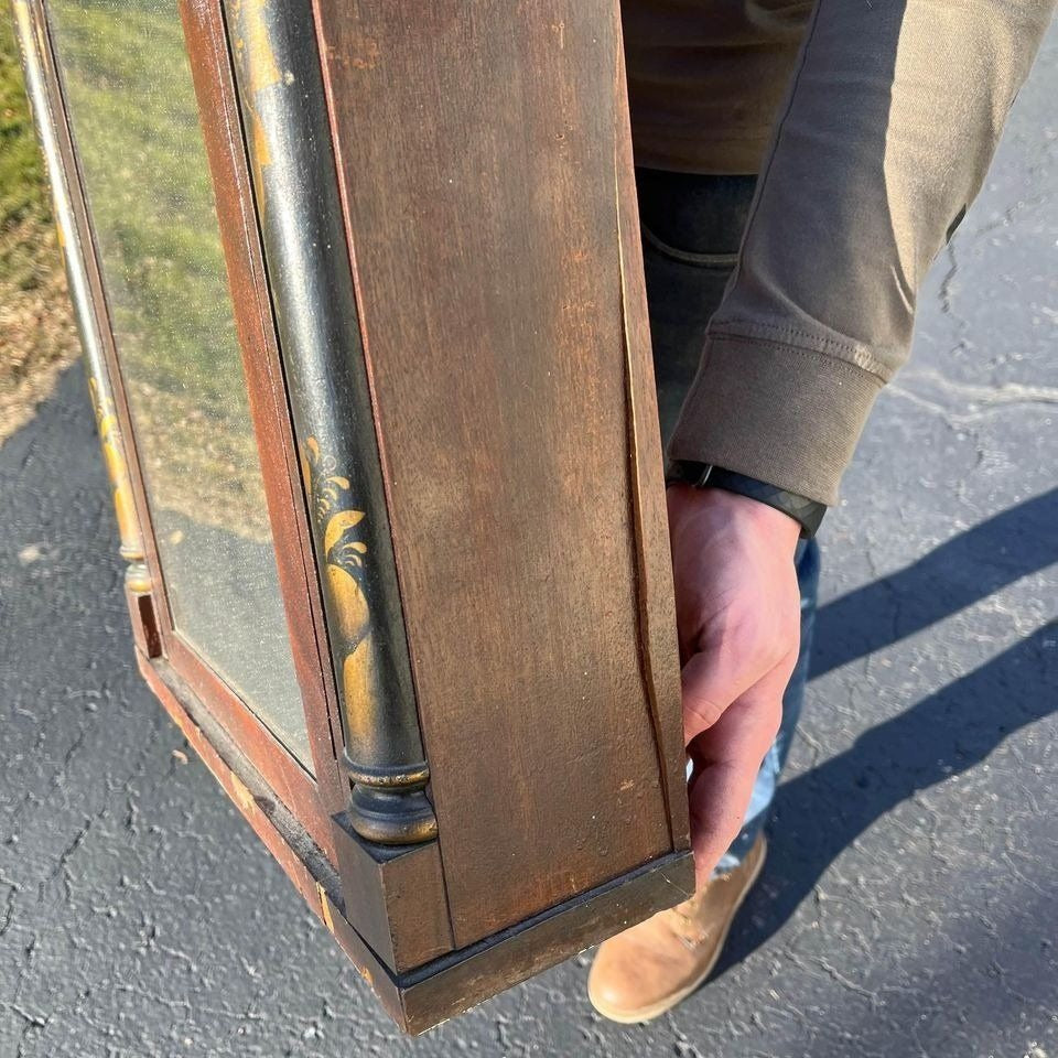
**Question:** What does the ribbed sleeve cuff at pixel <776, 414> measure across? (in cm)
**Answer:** 9.7 centimeters.

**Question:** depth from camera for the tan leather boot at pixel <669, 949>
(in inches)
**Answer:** 57.2 inches.

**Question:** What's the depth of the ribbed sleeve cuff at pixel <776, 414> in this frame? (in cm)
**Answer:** 91.7 centimeters.

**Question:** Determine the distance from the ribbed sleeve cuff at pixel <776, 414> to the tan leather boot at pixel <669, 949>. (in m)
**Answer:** 0.681 meters.

